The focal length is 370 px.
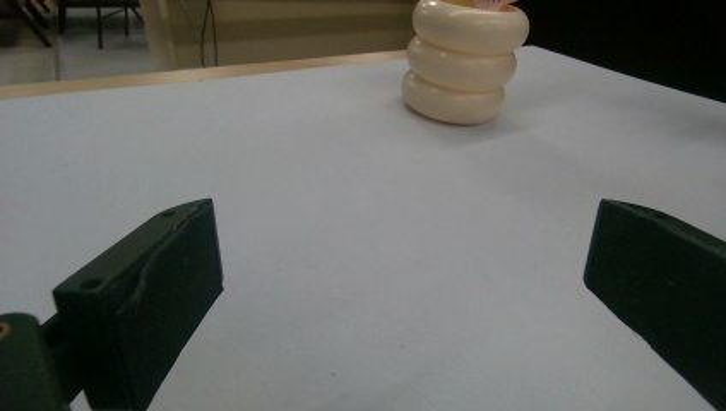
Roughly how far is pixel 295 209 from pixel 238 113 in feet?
0.482

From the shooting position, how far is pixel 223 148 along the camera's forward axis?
28.1 cm

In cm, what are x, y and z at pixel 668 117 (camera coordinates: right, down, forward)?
(36.3, -10.6, 43.8)

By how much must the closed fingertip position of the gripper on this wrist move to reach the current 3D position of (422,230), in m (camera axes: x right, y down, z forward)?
(0.026, 0.013, 0.114)

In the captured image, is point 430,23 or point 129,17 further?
point 129,17

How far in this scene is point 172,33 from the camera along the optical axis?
1.330 metres

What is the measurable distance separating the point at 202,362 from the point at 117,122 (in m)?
0.238

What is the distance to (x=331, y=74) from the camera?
442 mm

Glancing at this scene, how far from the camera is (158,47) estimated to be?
1.504 m

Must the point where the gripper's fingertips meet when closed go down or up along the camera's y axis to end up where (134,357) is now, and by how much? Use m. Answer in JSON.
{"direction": "down", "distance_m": 0.024}

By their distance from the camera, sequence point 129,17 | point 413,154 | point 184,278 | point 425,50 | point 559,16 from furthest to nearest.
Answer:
point 129,17, point 559,16, point 425,50, point 413,154, point 184,278

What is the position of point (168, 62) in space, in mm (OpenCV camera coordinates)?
(-763, -563, 1449)

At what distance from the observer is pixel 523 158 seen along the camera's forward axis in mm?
315

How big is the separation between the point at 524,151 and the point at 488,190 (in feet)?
0.279

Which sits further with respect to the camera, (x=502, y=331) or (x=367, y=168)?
(x=367, y=168)

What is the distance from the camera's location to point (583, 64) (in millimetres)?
589

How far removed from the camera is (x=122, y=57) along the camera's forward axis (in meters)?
2.423

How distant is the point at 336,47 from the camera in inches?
63.89

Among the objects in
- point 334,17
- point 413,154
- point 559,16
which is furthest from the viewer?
point 334,17

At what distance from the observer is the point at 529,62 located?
57.2 centimetres

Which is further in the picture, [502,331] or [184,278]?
[502,331]

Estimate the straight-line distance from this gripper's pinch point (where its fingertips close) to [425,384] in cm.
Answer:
8.0

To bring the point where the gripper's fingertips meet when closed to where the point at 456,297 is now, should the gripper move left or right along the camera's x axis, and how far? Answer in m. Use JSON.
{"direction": "right", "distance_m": 0.037}

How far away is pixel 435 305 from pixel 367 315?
0.113 feet

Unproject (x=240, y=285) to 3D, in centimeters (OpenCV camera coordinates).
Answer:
(-5.9, 3.8, 17.9)

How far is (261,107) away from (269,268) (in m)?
0.206

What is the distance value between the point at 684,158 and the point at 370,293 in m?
0.358
